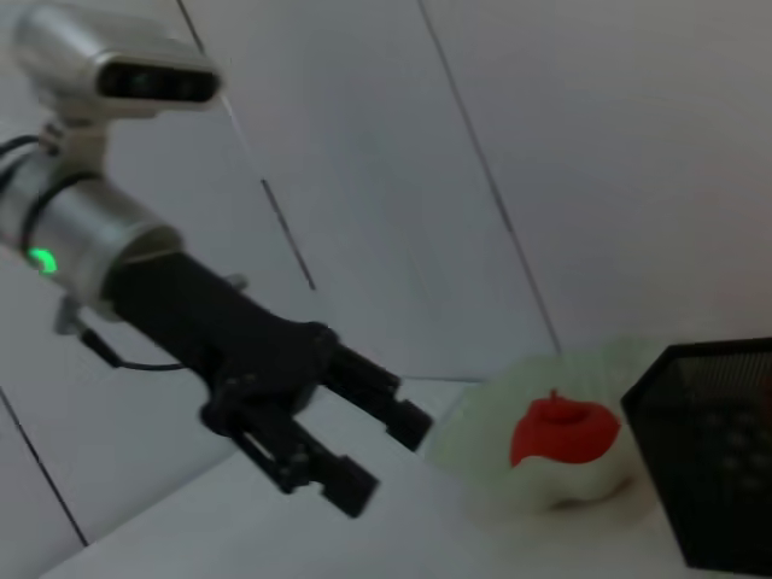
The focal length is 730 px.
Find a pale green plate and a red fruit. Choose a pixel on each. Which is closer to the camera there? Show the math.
Pale green plate: at (483, 434), depth ≈ 59.2 cm
Red fruit: at (561, 428), depth ≈ 50.1 cm
Compare the depths: 50.1 < 59.2
Closer to the camera: red fruit
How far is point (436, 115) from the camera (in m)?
0.684
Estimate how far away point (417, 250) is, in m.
0.791
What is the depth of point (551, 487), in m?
0.490
